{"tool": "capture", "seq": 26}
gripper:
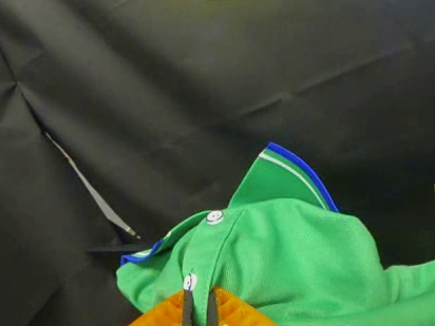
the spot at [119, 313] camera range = 874 millimeters
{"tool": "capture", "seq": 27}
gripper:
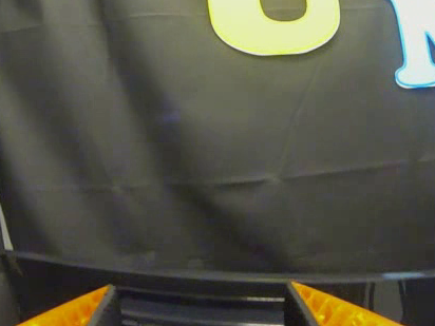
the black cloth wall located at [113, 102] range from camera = 645 millimeters
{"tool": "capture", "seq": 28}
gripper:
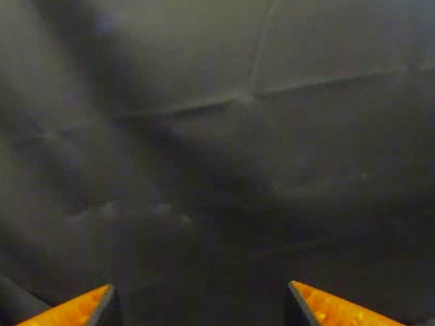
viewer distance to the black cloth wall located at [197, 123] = 536 millimeters
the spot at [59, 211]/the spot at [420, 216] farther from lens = The spot at [420, 216]
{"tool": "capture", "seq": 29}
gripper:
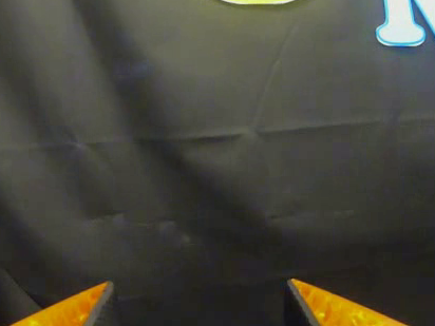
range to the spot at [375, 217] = 715 millimeters
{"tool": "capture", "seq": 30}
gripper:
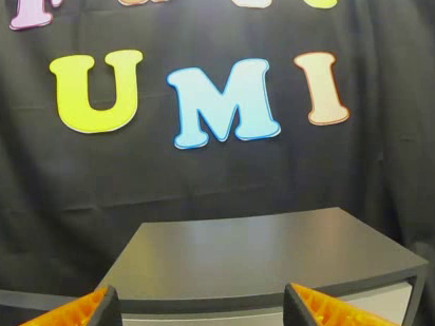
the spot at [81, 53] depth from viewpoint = 1086 millimeters
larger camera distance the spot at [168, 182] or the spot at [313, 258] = The spot at [168, 182]
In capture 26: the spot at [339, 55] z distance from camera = 677 millimeters
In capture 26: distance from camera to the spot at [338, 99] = 730 millimeters
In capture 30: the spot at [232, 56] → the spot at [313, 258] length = 938 millimeters
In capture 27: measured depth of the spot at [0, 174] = 592 millimeters
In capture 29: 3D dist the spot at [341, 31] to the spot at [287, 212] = 439 millimeters
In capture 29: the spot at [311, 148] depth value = 669 millimeters
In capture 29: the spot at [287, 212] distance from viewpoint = 695 millimeters
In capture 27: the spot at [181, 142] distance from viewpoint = 666 millimeters
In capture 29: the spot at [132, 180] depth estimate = 630 millimeters
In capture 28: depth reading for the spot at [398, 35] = 507 millimeters
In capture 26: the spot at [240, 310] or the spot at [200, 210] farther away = The spot at [200, 210]
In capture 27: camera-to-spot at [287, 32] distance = 659 millimeters
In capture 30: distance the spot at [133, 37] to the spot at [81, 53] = 195 millimeters
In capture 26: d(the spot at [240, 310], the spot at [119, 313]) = 909 millimeters
